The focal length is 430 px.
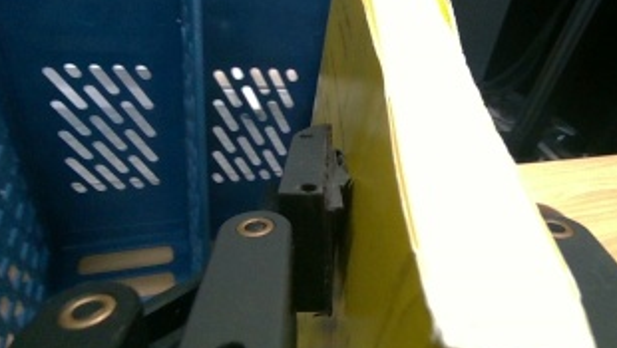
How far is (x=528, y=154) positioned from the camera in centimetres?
158.5

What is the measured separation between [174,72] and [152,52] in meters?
0.015

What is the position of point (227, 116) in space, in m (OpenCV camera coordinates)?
(-0.049, -0.036, 0.272)

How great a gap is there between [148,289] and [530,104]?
155.7cm

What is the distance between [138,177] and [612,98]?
1552 millimetres

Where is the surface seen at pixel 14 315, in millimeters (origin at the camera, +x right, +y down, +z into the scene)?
(-137, 66, 218)

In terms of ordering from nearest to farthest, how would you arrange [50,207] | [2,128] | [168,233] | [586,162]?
[2,128]
[50,207]
[168,233]
[586,162]

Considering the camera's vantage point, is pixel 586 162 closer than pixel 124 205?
No

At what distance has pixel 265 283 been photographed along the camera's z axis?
0.064 m

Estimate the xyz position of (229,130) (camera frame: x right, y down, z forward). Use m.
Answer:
(-0.049, -0.028, 0.280)

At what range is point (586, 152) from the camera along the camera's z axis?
147.0cm

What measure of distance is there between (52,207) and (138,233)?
55mm

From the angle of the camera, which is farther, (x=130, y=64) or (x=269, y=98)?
(x=269, y=98)

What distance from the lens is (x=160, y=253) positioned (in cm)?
31.3

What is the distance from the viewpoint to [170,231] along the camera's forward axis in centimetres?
32.1

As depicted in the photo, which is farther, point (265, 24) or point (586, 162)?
point (586, 162)

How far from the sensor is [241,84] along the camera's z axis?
260 mm

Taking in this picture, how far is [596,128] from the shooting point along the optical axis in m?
1.411

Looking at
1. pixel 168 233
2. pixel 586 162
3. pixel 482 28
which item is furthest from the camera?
pixel 482 28

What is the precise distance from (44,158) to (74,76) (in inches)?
2.22

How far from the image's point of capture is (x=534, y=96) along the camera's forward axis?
148.3 cm

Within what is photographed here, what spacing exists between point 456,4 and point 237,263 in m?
2.021

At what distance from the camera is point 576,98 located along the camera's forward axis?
4.769 ft
